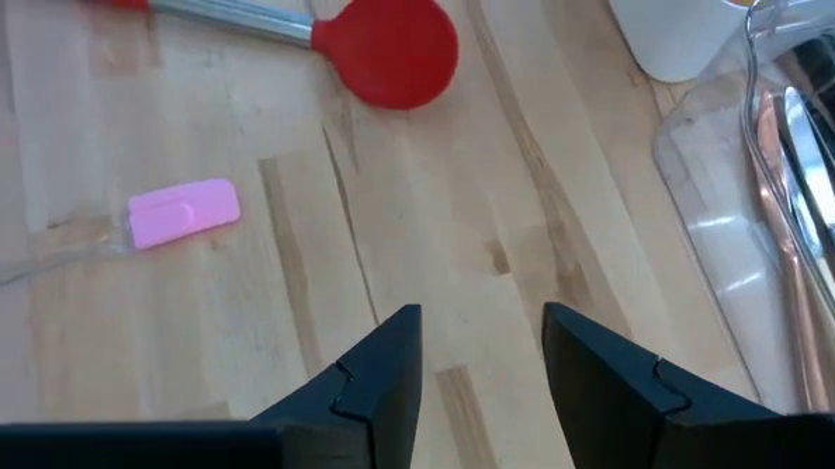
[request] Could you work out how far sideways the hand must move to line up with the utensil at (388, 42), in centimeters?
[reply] left by 4.7
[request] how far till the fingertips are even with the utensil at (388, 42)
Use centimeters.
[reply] 20.8
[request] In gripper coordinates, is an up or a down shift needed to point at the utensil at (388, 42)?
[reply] up
